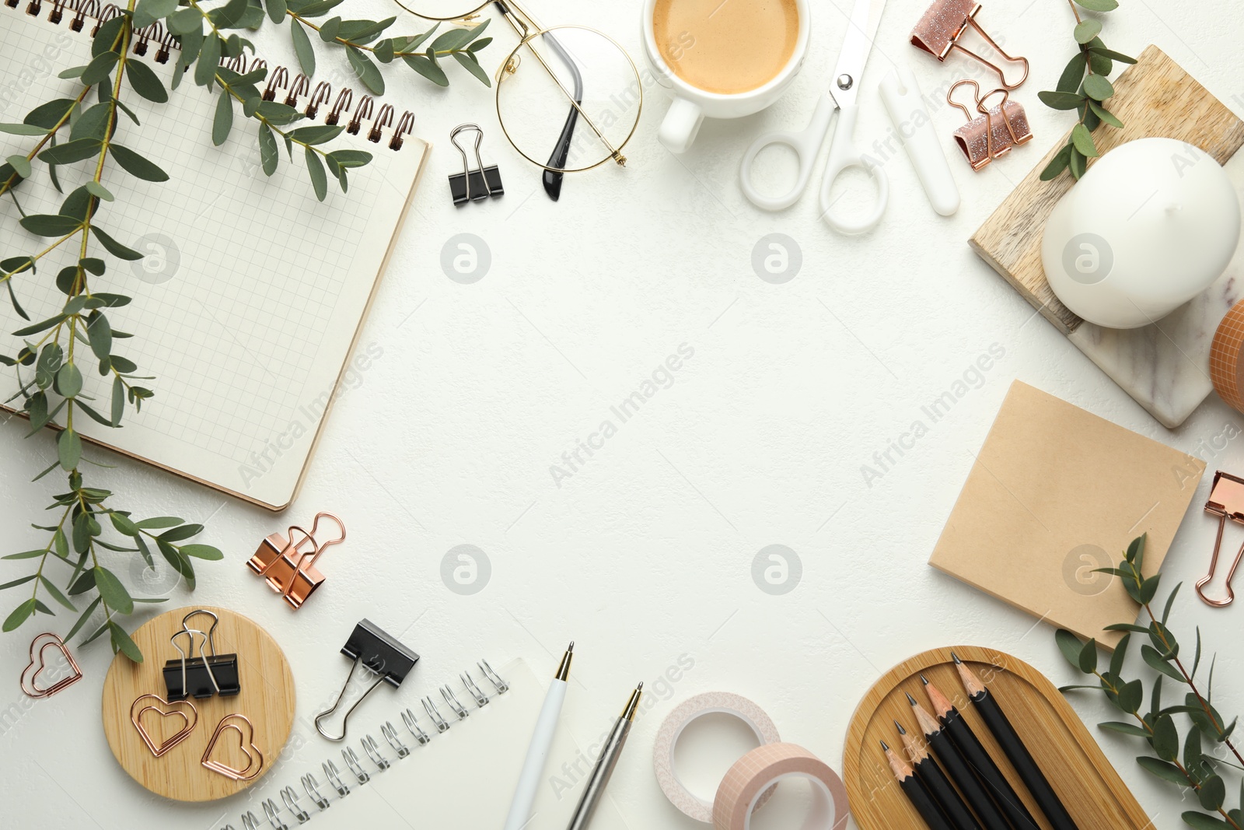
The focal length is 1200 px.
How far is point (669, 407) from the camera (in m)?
0.446
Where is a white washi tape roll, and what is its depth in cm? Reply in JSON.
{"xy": [677, 732], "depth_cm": 43.0}
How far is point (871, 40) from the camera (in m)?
0.445
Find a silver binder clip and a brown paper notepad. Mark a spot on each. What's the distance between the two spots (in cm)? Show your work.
Silver binder clip: at (473, 176), depth: about 44.5 cm
Brown paper notepad: at (1064, 510), depth: about 44.3 cm
Gap across the image: about 25.1 cm
Depth gap = 44.5 - 44.3 = 0.2 cm
Distance = sqrt(gap across the image^2 + depth gap^2) = sqrt(25.1^2 + 0.2^2) = 25.1 cm
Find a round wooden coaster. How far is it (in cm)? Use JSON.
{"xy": [209, 711], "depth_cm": 43.0}
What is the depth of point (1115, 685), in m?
0.434
